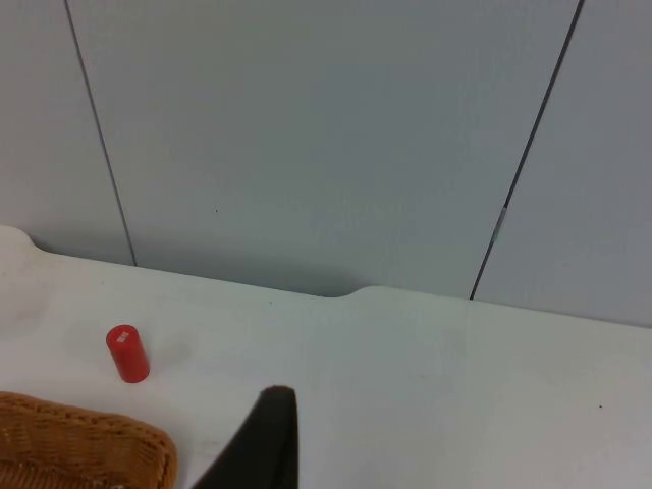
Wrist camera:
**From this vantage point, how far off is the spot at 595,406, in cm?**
63.2 cm

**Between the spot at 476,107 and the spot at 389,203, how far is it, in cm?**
13.7 cm

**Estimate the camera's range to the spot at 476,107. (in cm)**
52.6 cm

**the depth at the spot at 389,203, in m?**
0.626 m

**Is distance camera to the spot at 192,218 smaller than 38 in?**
yes

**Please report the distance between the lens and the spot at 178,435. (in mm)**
583 mm

